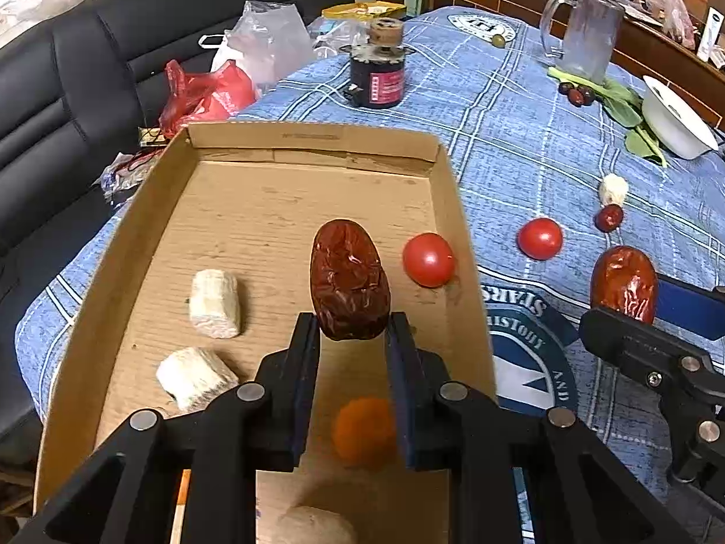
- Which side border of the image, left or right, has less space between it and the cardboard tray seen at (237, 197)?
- Left.
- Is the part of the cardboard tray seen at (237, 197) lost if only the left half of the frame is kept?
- No.
